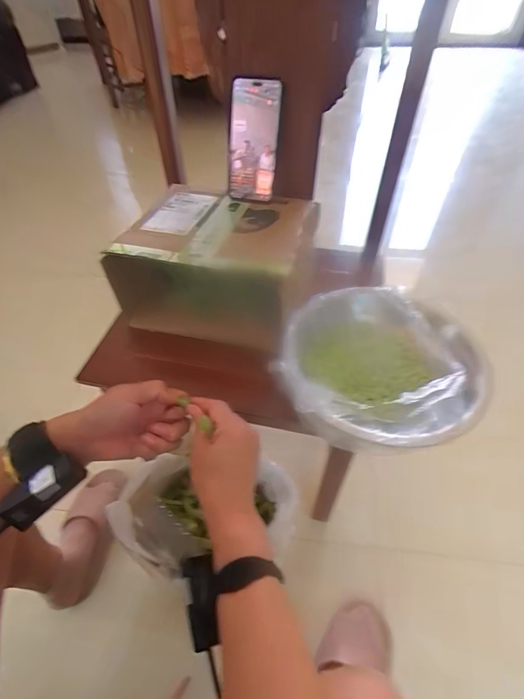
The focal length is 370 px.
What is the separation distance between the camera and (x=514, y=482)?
824 millimetres

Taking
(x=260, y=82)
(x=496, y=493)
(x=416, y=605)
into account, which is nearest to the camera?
(x=260, y=82)

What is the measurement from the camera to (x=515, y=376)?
3.717 feet

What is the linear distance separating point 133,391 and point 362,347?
0.291 m

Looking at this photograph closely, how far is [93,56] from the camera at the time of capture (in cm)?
63.2

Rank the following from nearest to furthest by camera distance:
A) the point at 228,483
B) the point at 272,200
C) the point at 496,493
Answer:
the point at 228,483 → the point at 272,200 → the point at 496,493

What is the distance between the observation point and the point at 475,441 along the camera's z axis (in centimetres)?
88.0

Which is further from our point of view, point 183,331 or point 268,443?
point 268,443

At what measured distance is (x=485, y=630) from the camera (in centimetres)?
64.0

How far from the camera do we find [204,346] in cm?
54.2

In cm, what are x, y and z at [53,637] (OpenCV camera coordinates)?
(-38.8, 53.7, 68.7)

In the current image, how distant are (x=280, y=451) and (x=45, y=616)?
57.1 cm

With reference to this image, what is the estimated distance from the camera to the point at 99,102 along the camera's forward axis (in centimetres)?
70.6

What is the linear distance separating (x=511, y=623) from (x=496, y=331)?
0.870 metres

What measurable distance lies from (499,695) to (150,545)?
1.980ft

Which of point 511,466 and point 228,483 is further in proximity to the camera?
point 511,466

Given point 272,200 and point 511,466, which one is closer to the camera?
point 272,200

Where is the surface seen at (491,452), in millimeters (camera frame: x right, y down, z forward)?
(537, 240, 861)

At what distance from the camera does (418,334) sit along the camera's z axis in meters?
0.488

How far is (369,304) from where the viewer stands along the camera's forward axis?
21.30 inches

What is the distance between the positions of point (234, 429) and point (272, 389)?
14.9 cm

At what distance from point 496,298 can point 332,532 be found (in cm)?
108.4

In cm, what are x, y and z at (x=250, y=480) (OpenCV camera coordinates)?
(-1.0, 11.8, 33.3)
